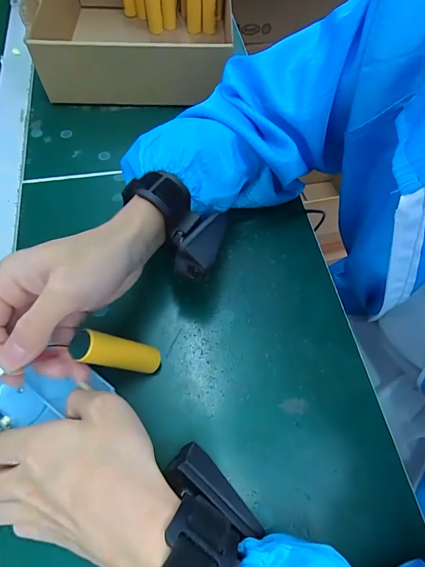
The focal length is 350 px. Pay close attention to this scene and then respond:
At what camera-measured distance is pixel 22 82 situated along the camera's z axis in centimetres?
45.2

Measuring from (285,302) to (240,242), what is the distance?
0.076 m

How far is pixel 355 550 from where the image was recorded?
0.238 metres

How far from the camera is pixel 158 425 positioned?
0.904 ft

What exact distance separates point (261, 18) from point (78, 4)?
80.6cm

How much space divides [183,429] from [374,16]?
0.326 m

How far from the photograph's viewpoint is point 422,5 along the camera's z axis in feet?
0.687

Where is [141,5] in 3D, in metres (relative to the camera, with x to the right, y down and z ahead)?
(-0.102, -0.395, 0.489)

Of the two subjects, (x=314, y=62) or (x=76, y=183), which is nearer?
(x=314, y=62)

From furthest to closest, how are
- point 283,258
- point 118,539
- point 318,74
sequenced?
point 283,258 > point 318,74 > point 118,539

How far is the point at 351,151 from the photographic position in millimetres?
292

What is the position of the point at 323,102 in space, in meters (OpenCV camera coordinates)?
(0.089, -0.145, 0.279)

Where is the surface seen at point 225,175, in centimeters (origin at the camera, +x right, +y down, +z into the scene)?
(1.1, -9.5, 30.6)

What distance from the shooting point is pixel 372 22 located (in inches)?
9.25

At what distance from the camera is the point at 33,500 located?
204 mm

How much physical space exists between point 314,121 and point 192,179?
0.381ft

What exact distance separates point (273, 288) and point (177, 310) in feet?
0.303

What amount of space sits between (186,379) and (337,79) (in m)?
0.265

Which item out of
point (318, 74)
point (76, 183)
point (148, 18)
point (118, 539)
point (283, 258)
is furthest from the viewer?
point (148, 18)

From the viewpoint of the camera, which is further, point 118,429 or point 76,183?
point 76,183

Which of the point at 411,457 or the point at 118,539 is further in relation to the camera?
the point at 411,457

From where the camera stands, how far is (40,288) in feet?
0.712

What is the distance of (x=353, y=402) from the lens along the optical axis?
0.957 ft
